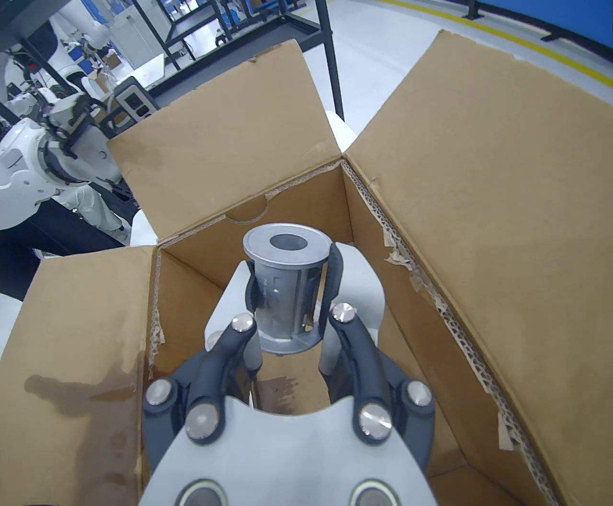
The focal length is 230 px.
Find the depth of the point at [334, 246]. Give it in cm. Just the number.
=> 11.7
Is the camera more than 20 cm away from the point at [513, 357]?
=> no
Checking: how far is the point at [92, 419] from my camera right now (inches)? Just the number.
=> 6.3
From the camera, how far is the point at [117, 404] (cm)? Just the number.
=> 16.7
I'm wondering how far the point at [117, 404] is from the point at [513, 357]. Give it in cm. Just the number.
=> 25.7
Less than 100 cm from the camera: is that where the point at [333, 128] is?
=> yes
